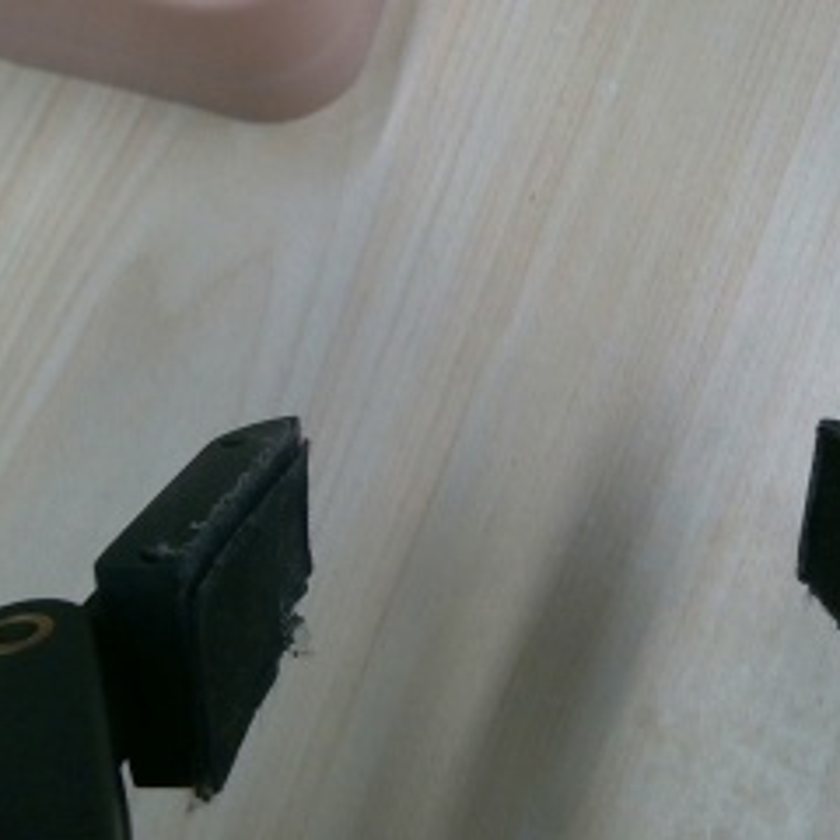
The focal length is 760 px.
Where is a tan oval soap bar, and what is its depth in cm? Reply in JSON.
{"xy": [257, 61], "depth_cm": 13.3}
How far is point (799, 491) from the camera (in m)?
0.141
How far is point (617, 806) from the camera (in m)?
0.133
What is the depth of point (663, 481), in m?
0.141
